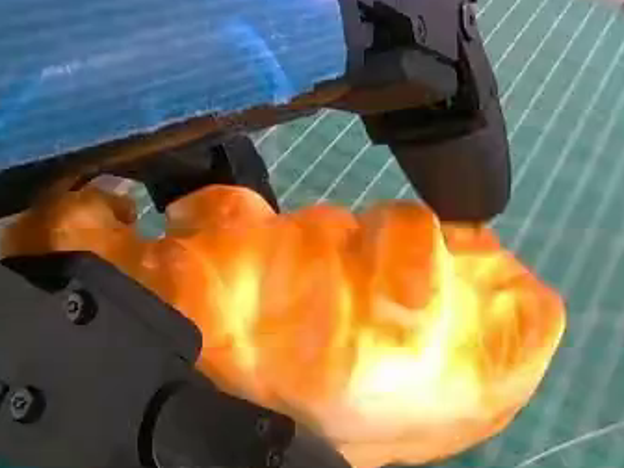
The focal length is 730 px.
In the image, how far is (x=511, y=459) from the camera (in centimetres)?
17.6

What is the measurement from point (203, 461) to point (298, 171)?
14.8cm

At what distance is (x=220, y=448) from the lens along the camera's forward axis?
0.095 metres

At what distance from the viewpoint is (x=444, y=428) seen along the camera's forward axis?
5.51 inches

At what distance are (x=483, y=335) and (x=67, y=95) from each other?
4.11 inches

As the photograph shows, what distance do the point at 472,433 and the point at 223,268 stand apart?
0.062m

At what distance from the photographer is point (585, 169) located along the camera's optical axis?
253mm

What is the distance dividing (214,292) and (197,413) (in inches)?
1.28

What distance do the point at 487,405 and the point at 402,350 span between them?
0.026 m

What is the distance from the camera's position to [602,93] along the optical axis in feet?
0.930

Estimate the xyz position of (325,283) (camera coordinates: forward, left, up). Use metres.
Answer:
(0.130, -0.003, -0.009)

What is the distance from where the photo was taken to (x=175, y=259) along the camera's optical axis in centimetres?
12.3

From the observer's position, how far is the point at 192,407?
0.093 meters

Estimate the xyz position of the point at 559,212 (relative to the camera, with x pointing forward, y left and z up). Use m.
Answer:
(0.237, -0.082, 0.007)

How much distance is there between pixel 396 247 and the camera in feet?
0.440

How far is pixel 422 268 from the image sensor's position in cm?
13.3

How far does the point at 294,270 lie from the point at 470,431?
2.00 inches

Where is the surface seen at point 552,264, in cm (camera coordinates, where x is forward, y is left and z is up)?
(22.2, -7.5, -1.0)
